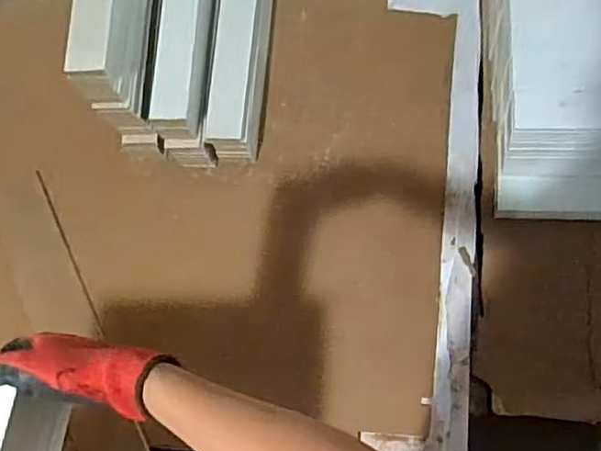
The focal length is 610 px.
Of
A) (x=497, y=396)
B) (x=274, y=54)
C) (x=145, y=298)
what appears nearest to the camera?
(x=497, y=396)

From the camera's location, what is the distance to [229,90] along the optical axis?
1.42 m

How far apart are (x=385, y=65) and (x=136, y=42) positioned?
57.0cm

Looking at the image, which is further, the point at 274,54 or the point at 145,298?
the point at 274,54

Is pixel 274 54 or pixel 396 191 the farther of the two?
pixel 274 54

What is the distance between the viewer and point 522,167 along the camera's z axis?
4.286 ft

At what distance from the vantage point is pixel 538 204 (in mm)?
1329

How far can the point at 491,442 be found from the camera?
1.24 meters

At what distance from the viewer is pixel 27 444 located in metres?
0.54

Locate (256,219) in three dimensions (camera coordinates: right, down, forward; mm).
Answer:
(-96, -6, 1449)

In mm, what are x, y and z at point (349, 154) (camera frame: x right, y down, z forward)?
(120, -159, 1466)

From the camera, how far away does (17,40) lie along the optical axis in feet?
5.11

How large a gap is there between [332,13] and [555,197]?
0.71 meters

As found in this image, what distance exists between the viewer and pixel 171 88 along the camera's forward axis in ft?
4.39

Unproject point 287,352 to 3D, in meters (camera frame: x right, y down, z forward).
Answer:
(-0.024, 0.261, 1.232)

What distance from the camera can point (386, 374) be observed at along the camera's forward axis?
130.1cm

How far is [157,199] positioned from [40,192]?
0.28 metres

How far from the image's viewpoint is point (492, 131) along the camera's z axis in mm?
1386

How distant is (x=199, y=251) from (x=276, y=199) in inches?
8.48

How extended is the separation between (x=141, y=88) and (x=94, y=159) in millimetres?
219

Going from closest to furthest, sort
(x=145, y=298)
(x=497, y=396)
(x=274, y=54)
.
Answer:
(x=497, y=396) → (x=145, y=298) → (x=274, y=54)

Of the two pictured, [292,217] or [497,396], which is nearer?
[497,396]

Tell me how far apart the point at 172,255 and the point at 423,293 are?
0.58 m
